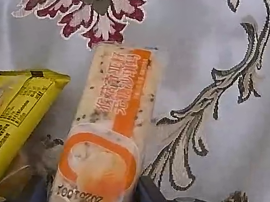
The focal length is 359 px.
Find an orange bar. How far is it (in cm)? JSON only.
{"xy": [106, 153], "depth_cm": 13.8}
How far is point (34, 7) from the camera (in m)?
0.231
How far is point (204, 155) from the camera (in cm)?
16.6
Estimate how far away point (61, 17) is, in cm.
22.2
